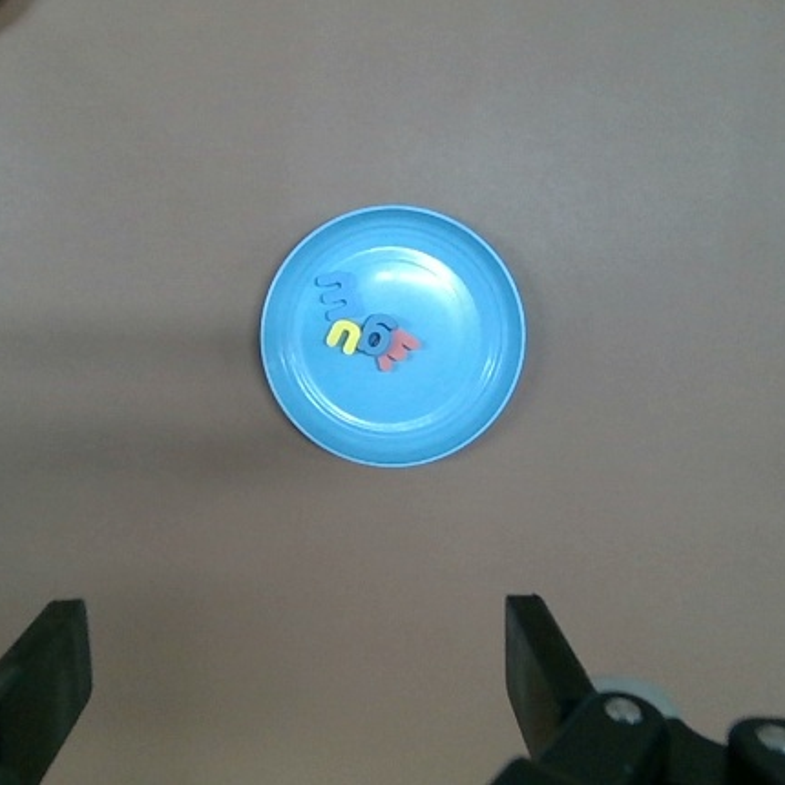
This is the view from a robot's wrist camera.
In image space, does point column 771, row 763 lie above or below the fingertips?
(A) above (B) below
B
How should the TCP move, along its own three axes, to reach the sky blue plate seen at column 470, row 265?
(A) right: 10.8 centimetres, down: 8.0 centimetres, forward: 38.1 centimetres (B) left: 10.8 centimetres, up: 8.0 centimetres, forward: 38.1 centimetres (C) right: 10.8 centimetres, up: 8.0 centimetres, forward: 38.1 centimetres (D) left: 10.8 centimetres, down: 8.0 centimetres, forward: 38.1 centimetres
C
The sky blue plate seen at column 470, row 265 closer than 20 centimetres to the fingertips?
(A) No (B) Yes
A
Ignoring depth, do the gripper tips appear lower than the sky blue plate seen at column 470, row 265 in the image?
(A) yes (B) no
A
